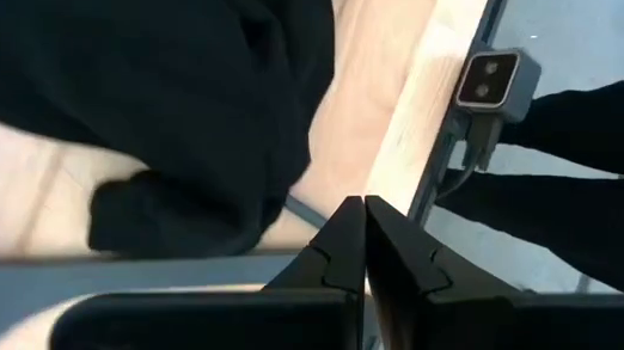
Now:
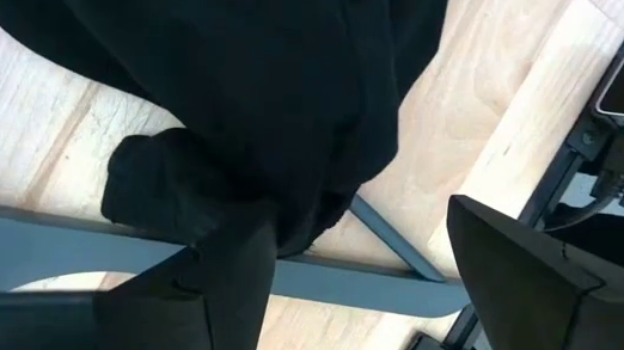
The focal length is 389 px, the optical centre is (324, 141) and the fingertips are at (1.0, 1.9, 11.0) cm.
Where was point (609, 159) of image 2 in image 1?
[470, 136]
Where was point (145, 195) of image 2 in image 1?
[127, 226]
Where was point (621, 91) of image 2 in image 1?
[469, 87]
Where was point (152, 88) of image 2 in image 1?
[120, 146]
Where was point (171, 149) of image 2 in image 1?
[146, 189]
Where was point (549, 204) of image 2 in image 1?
[438, 175]
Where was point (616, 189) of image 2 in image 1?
[476, 158]
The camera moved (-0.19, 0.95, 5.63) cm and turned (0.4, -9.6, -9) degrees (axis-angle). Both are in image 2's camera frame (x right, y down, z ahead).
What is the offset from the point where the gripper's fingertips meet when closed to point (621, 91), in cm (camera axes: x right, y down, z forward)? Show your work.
Same point in image 1: (469, 87)
Lens distortion: small
Corrected for the turn = (469, 87) rotated by (-0.4, 9.6, 9) degrees = (556, 116)
Parallax in x = 556 - 621 = -65 px
Pixels from centre = 556 - 324 = 232 px
Depth = (focal length * move right - pixels from centre * move ahead) / parallax = (389 * (-0.19) - 232 * 5.63) / (-65) = (-73.91 - 1306.16) / (-65) = -1380.07 / (-65) = 21.2 cm
Right of the camera ≈ 16.4 cm
Down from the camera ≈ -2.8 cm
From the fingertips = (right, down, depth) - fingertips = (16.4, -2.8, 21.2) - (1.0, 1.9, 11.0) = (15.4, -4.7, 10.2) cm
Between the fingers? no
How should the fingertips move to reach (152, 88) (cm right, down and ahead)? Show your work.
Same point in image 1: (120, 146)
Lens distortion: small
Corrected for the turn = (120, 146) rotated by (-0.4, 9.6, 9) degrees = (198, 123)
Parallax in x = 198 - 152 = 46 px
Pixels from centre = 198 - 324 = -126 px
Depth = (focal length * move right - pixels from centre * move ahead) / parallax = (389 * (-0.19) - (-126) * 5.63) / 46 = (-73.91 - (-709.38)) / 46 = 635.47 / 46 = 13.8 cm
Right of the camera = (x - centre x) * depth / focal length = (152 - 324) * 13.8 / 389 = -6.1 cm
Down from the camera = (y - centre y) * depth / focal length = (88 - 141) * 13.8 / 389 = -1.9 cm
From the fingertips = (right, down, depth) - fingertips = (-6.1, -1.9, 13.8) - (1.0, 1.9, 11.0) = (-7.1, -3.8, 2.8) cm
Between the fingers? no
